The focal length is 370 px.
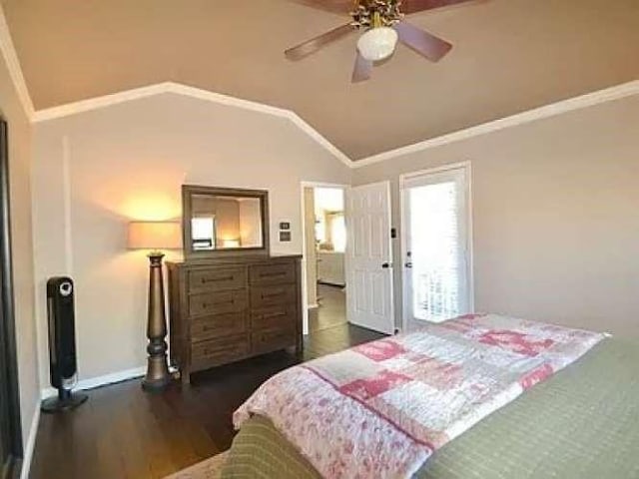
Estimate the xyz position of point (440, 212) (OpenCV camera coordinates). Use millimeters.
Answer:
(1398, -317, 4270)

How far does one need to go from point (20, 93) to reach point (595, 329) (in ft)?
15.7

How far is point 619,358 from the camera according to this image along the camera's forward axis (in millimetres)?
1699

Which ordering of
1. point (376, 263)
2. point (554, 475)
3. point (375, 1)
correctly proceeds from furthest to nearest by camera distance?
point (376, 263), point (375, 1), point (554, 475)

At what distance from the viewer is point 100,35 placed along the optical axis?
241 cm

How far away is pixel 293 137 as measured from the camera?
4777mm

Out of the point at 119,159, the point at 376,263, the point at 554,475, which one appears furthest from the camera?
the point at 376,263

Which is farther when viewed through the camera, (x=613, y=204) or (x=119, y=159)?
(x=119, y=159)

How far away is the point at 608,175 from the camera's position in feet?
9.80

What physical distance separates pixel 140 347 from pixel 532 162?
4153 millimetres

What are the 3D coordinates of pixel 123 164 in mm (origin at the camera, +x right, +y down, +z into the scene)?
(-1879, -722, 3547)

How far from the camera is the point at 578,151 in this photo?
315 centimetres

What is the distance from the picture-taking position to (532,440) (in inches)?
41.6

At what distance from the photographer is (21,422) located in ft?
6.87

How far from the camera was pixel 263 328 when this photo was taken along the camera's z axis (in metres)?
3.86

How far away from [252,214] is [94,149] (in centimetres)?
164

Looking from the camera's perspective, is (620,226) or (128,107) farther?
(128,107)

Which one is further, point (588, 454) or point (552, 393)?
point (552, 393)

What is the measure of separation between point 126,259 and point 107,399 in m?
1.24

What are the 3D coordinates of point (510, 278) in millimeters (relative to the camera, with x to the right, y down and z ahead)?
(1902, 392, 3684)

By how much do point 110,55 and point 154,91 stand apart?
38.1 inches

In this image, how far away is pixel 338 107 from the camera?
4152 millimetres

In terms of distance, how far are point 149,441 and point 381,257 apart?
133 inches
